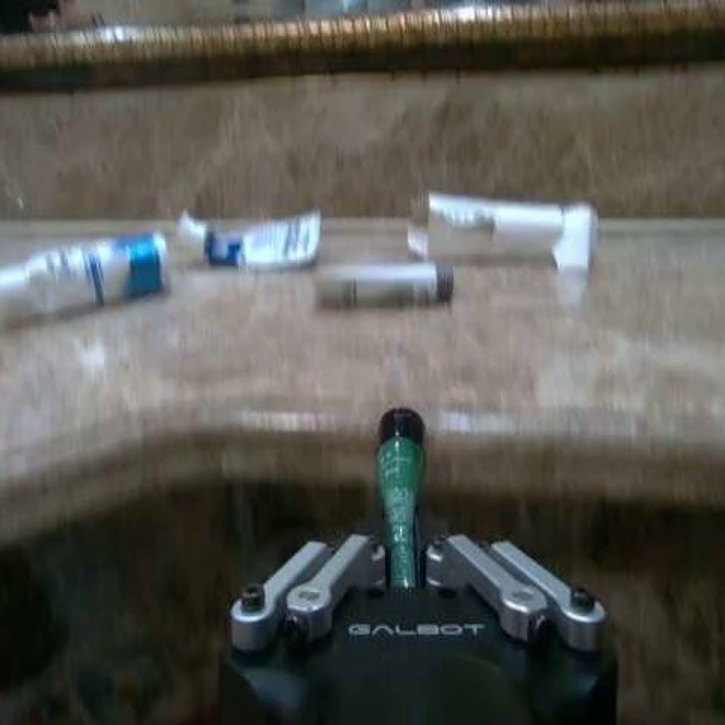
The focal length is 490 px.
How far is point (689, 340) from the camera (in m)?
0.34
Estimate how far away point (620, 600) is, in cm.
32.9
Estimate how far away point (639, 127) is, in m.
0.55
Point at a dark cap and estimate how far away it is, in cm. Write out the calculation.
Position in the image: (402, 422)
Edge pixels: (379, 424), (423, 428)
Size in the image = sqrt((423 - 379)**2 + (428 - 424)**2) = 44 px
True size ~ 2.2 cm
Distance from the camera = focal length * true size / size in the image = 490 * 2.2 / 44 = 24.5 cm
